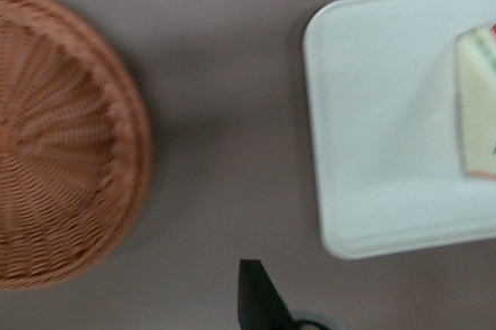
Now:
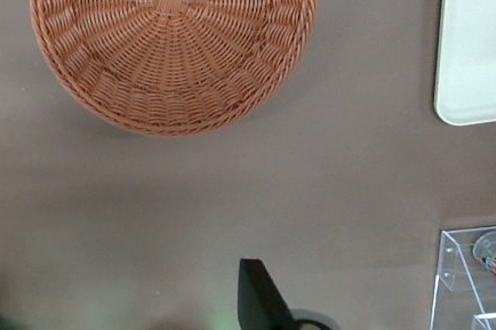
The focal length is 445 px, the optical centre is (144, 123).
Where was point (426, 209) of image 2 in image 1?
out of view
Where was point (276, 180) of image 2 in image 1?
[157, 319]
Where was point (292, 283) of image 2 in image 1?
out of view
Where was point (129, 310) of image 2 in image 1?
out of view
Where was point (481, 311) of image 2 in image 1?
out of view
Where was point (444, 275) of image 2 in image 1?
out of view
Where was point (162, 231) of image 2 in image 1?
out of view
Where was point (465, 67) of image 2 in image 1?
[352, 193]
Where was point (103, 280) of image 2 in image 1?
out of view
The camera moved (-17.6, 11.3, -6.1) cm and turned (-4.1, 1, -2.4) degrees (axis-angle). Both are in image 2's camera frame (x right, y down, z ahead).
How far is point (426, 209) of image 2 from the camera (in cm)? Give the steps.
In image 1: out of view, so can't triangulate
Depth ≈ 59.1 cm
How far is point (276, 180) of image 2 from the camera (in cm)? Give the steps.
In image 1: (157, 319)
Lens distortion: small
With the camera's turn undone = (157, 319) rotated by (4.1, -1, 2.4) degrees = (142, 282)
Shift in x = 142 − 276 = -134 px
Pixels from centre = 142 − 144 = -2 px
Depth = (focal length × move right − pixels from centre × move ahead) / shift = (445 × (-17.6) − (-2) × (-6.1)) / (-134) = (-7832 − 12.2) / (-134) = -7844.2 / (-134) = 58.5 cm
